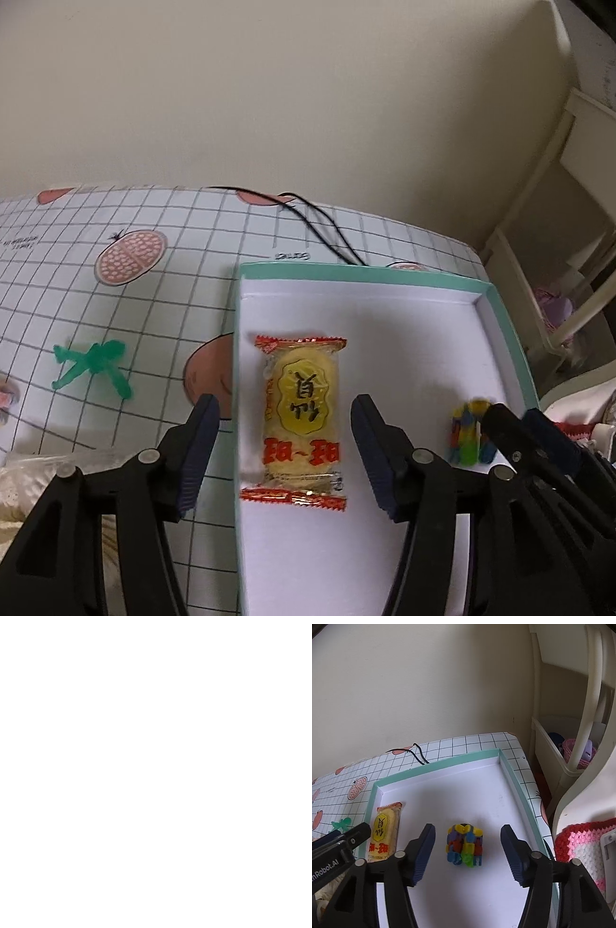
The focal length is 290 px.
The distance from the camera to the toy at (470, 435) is 15.5 cm.
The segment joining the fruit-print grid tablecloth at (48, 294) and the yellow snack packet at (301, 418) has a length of 23.8 cm.
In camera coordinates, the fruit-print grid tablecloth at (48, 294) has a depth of 18.0 cm.
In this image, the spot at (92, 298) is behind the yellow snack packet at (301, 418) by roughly 4.3 cm.
